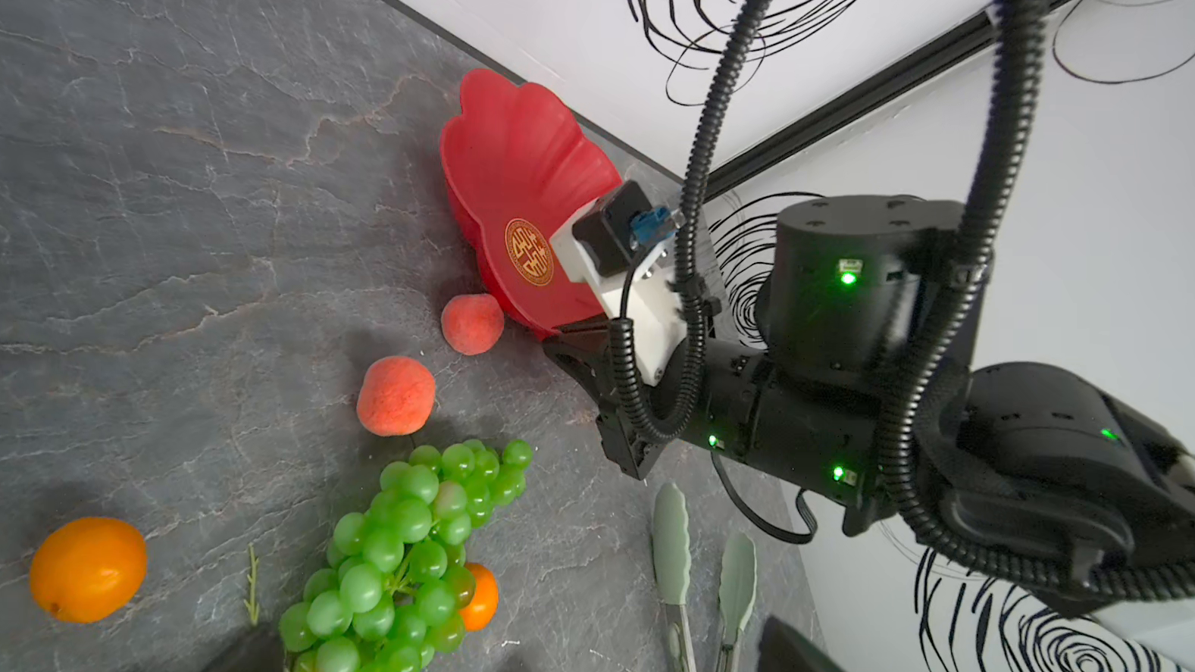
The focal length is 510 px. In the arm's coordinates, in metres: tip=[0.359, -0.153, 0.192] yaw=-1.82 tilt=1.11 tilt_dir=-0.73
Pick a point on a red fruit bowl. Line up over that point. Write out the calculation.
Red fruit bowl: pixel (525, 171)
Spot straight below the gripper: (214, 634)
Offset right in the image: about 0.171 m
Offset up in the image: about 0.349 m
Image right, in the arm's axes = (cos(yaw), sin(yaw)) = (cos(-1.82), sin(-1.82)) = (-0.247, -0.969)
Image up, in the arm's axes = (-sin(yaw), cos(yaw)) = (0.969, -0.247)
Move = offset right * image right + offset up * image up = 0.171 * (-0.247, -0.969) + 0.349 * (0.969, -0.247) = (0.296, -0.252) m
Goal = tip + move = (0.359, -0.153) + (0.296, -0.252) = (0.655, -0.405) m
Length of the move = sqrt(0.296^2 + (-0.252)^2) = 0.389 m
Lined up to begin with (within 0.02 m)? 0.389 >= 0.02, so no
